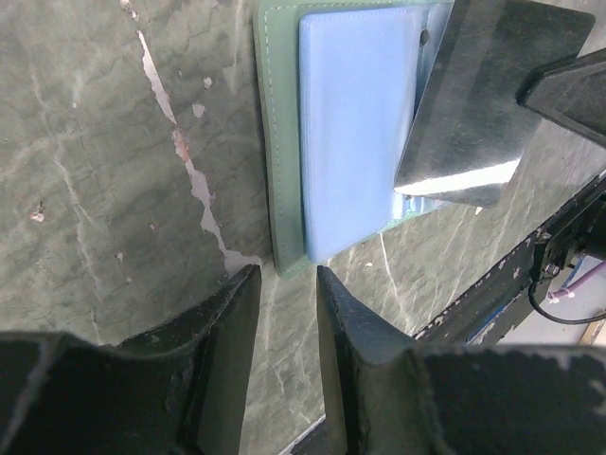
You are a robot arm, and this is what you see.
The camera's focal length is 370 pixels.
The distance between the lens and the card holder near (350, 132) is 5.6 inches.
Measured in 3D, the distance from the dark card near (484, 96) to the card holder near (350, 132) is 2.5 inches.
The distance between the camera and the dark card near (484, 96) comes out to 6.1 inches.
The direct distance between the spot at (523, 228) and the spot at (515, 184) works out to 2.4 inches.
The spot at (553, 348) lies at roughly 1.3 inches from the camera.
Checking the spot at (490, 104) against the spot at (515, 184), the farther from the camera turns out to be the spot at (515, 184).
